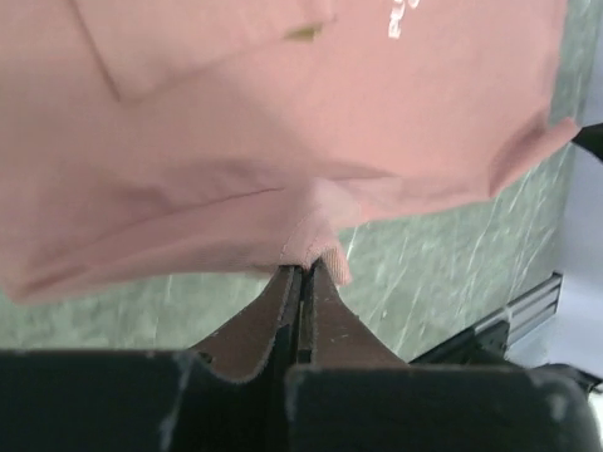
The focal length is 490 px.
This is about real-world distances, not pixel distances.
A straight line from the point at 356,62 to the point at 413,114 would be 88mm long.
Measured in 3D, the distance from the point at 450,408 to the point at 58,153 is 252mm.
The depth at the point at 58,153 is 243mm.
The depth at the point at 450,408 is 32mm.
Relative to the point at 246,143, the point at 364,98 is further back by 60mm.
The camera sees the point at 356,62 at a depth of 355mm.
